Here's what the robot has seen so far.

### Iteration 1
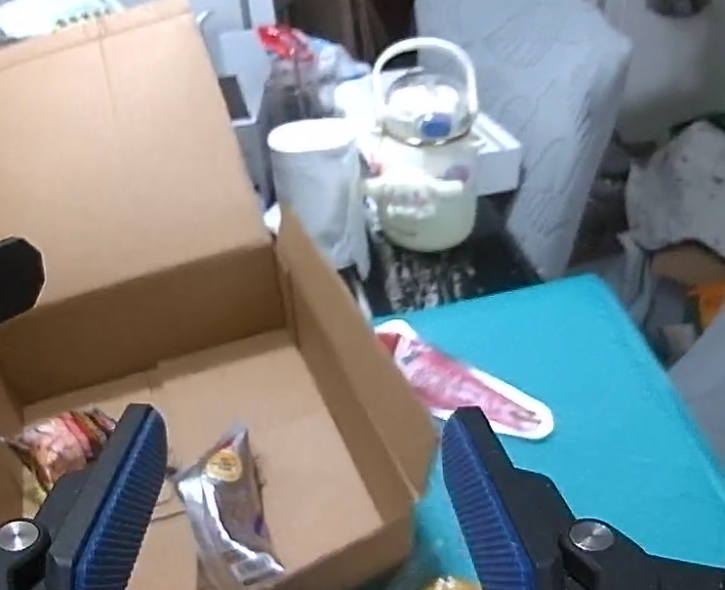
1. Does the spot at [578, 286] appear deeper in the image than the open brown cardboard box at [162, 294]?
Yes
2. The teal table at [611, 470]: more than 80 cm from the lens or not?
No
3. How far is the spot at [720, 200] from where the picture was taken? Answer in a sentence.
The distance between the camera and the spot at [720, 200] comes out to 139.3 cm.
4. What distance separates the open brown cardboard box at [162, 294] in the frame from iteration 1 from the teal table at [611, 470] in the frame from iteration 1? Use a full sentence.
The teal table at [611, 470] in the frame from iteration 1 lies at a distance from the open brown cardboard box at [162, 294] in the frame from iteration 1 of about 33.1 cm.
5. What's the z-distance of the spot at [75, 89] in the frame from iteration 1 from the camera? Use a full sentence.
Relative to the camera, the spot at [75, 89] in the frame from iteration 1 sits at a depth of 42.6 cm.

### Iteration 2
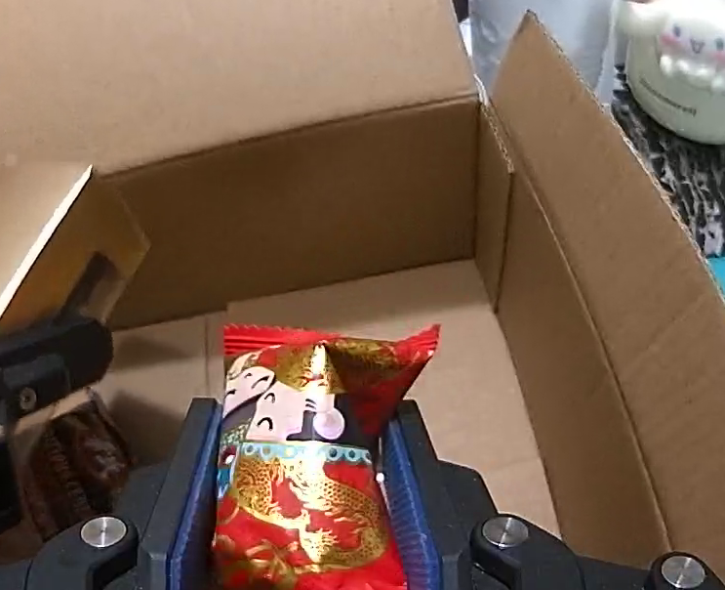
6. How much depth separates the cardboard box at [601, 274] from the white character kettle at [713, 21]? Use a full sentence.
The white character kettle at [713, 21] is more remote from the camera than the cardboard box at [601, 274] by 9.3 cm.
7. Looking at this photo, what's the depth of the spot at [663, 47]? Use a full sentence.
The z-distance from the camera to the spot at [663, 47] is 25.0 cm.
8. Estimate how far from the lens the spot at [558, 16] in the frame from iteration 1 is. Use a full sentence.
The spot at [558, 16] in the frame from iteration 1 sits 64.6 cm from the camera.
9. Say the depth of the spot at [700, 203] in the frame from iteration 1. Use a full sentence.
The estimated depth of the spot at [700, 203] in the frame from iteration 1 from the camera is 140.3 cm.
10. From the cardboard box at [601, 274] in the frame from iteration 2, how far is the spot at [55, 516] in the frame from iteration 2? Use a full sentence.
The 3D distance between the cardboard box at [601, 274] in the frame from iteration 2 and the spot at [55, 516] in the frame from iteration 2 comes to 17.0 cm.
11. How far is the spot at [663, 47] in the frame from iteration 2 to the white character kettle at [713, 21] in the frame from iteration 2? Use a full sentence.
Going straight from the spot at [663, 47] in the frame from iteration 2 to the white character kettle at [713, 21] in the frame from iteration 2 covers 3.2 cm.
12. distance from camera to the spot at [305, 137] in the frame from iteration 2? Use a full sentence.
From where the picture was taken, the spot at [305, 137] in the frame from iteration 2 is about 18.6 cm away.
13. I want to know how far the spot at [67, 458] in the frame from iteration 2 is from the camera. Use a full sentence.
Seen from the camera, the spot at [67, 458] in the frame from iteration 2 lies at a depth of 17.2 cm.
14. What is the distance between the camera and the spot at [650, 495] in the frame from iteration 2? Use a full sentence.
The camera sees the spot at [650, 495] in the frame from iteration 2 at a depth of 11.4 cm.
